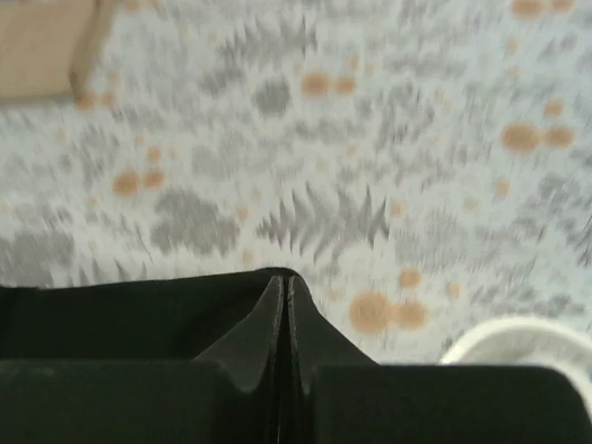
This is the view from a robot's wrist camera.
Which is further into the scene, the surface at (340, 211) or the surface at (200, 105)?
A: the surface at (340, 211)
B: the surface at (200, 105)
B
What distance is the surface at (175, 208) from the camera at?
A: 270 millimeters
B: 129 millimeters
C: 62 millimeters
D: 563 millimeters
D
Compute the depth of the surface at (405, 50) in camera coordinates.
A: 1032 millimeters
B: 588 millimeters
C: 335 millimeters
B
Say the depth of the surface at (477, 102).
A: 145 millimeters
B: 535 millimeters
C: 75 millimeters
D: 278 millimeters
B
